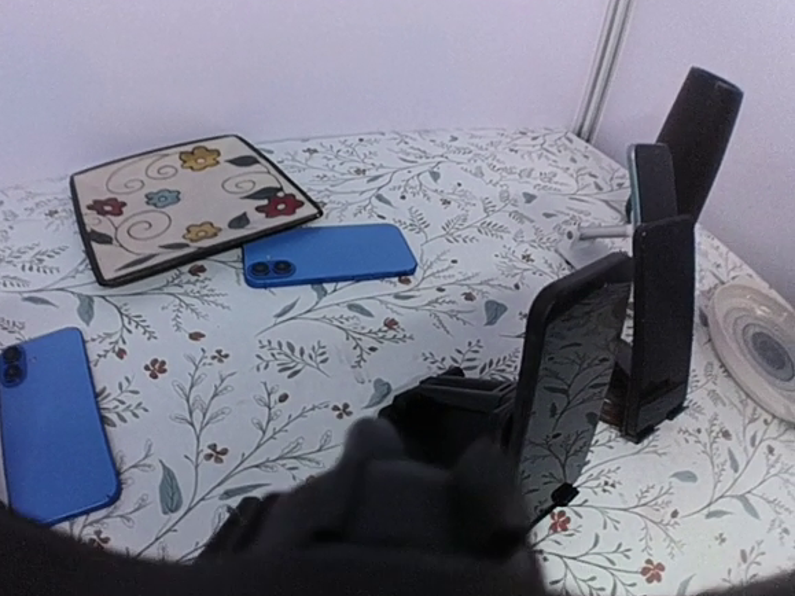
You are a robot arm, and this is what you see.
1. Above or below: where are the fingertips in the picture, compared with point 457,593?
above
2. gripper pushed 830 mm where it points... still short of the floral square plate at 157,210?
nope
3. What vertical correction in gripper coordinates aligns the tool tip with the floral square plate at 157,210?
down: 34 mm
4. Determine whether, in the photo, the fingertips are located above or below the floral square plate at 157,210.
below
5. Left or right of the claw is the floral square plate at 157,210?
left
